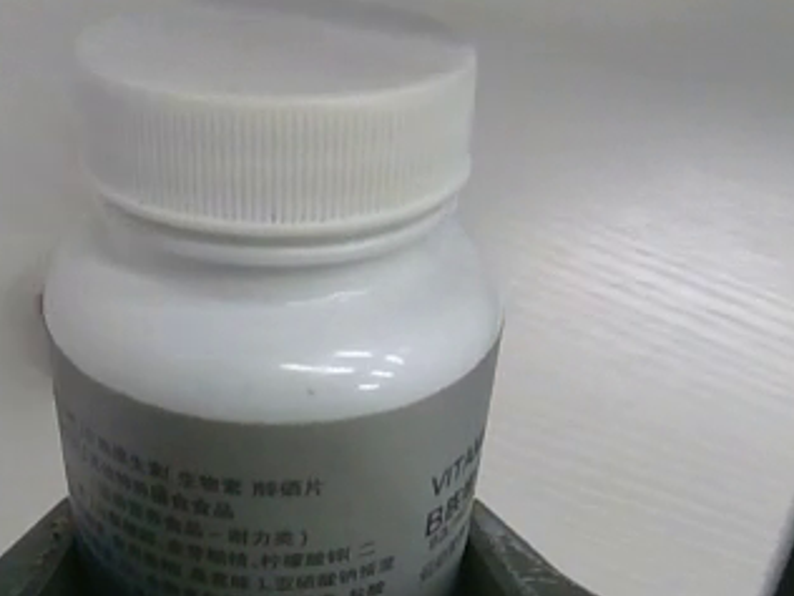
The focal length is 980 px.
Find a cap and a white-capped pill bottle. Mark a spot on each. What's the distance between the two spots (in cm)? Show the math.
Cap: at (237, 116), depth ≈ 8.4 cm
White-capped pill bottle: at (275, 305), depth ≈ 9.2 cm
Gap across the image ≈ 1.6 cm
Depth gap = 9.2 - 8.4 = 0.8 cm
Straight-line distance = √(gap across the image² + depth gap²) = √(1.6² + 0.8²) = 1.8 cm
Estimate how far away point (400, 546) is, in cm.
10.7
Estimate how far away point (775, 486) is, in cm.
34.7
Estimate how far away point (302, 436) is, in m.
0.094
